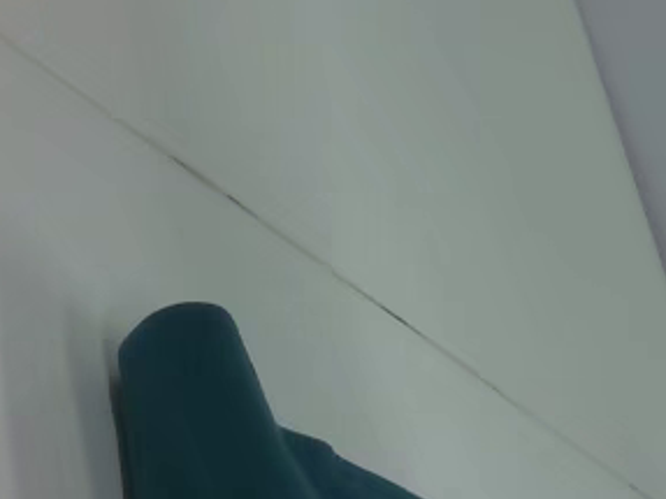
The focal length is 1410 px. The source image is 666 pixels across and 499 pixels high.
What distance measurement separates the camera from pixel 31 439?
0.34 metres

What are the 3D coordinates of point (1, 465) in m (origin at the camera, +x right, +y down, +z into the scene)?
(-0.078, 0.051, 0.330)

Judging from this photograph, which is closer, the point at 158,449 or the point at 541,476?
the point at 158,449

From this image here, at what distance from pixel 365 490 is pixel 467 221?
28.3 centimetres

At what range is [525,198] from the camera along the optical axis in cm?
82.0

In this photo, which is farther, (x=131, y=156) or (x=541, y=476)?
(x=541, y=476)

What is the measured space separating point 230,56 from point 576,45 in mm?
637

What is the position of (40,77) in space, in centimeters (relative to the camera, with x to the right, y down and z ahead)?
(-8.7, -5.1, 42.5)

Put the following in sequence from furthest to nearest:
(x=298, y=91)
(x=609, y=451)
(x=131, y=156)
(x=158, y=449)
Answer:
1. (x=609, y=451)
2. (x=298, y=91)
3. (x=131, y=156)
4. (x=158, y=449)

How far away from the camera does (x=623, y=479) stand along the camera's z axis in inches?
29.26

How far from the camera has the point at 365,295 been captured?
0.56 m

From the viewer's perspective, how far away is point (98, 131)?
439 millimetres

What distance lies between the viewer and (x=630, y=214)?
1041 millimetres

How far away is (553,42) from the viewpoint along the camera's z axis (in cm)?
106.6

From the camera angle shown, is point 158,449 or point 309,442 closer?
point 158,449

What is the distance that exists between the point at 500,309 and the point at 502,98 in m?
0.22

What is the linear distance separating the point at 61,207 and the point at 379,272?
0.674 ft

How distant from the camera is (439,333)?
24.02 inches

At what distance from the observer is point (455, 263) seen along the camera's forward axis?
0.67 meters

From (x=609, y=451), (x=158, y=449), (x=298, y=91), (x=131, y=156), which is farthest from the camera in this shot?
(x=609, y=451)

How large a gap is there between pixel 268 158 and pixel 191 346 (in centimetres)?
17.3

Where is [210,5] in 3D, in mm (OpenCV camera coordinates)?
(-48, -95, 556)

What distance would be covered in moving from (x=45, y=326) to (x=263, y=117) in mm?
203
